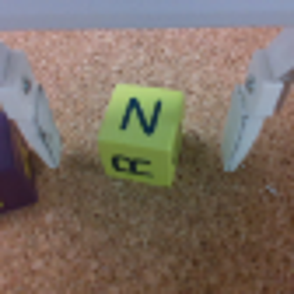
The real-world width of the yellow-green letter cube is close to 4 cm.
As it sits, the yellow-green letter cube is 4 cm tall.
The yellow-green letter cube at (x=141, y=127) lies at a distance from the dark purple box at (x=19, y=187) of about 6 cm.
